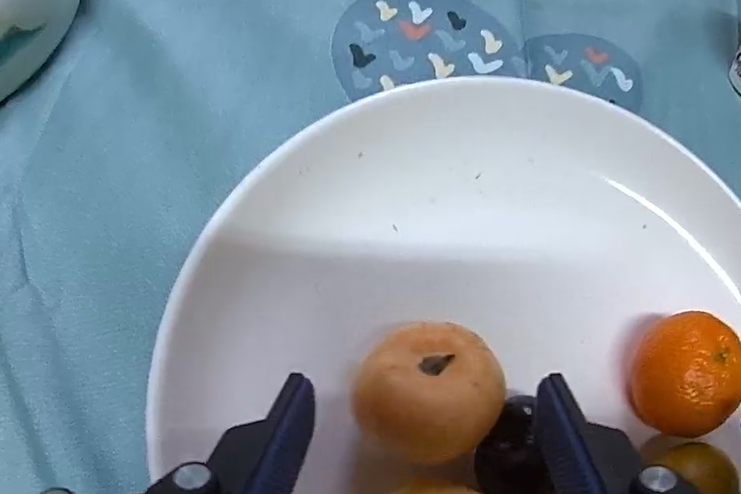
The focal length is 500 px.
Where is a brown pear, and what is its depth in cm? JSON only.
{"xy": [428, 393], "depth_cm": 13.1}
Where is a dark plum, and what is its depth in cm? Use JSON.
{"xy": [512, 462], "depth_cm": 13.3}
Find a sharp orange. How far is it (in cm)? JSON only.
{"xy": [690, 373], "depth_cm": 14.4}
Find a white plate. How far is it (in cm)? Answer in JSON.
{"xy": [464, 197], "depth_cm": 19.1}
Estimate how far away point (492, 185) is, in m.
0.194
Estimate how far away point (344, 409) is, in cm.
15.6
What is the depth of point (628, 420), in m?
0.170
